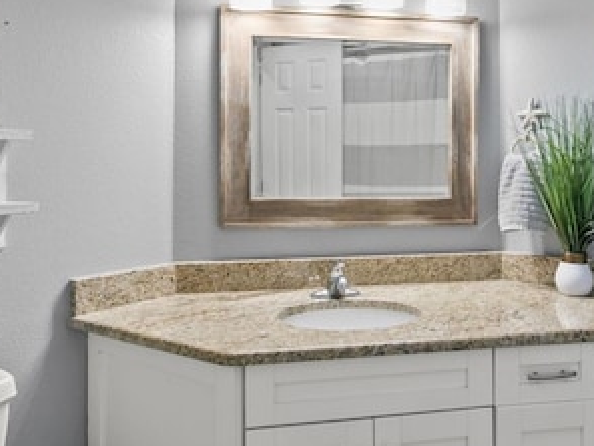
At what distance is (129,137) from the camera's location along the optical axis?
2041 millimetres

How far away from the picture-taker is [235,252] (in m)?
2.22

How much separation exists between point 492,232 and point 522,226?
23 cm

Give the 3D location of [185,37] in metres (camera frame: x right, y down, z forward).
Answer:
(-0.37, -0.62, 2.13)

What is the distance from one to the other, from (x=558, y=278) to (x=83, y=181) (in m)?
1.49

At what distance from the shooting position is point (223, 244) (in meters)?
2.21

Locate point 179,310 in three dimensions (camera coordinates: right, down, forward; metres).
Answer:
(-0.33, 0.25, 1.96)

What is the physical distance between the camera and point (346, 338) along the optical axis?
5.28 feet

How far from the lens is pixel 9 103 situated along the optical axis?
1.76 metres

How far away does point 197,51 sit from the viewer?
2145 millimetres

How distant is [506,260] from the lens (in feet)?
7.49

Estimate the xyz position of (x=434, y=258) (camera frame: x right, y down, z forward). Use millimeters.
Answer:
(488, 120, 2259)

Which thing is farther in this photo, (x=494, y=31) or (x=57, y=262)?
(x=494, y=31)

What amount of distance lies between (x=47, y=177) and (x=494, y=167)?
147cm

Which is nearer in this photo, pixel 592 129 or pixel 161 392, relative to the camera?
pixel 161 392

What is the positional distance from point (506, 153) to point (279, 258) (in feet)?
2.93

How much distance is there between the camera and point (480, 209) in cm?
229

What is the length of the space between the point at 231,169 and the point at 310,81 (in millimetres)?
402

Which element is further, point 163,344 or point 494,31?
point 494,31

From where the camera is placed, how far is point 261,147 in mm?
2184

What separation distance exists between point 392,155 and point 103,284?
40.2 inches
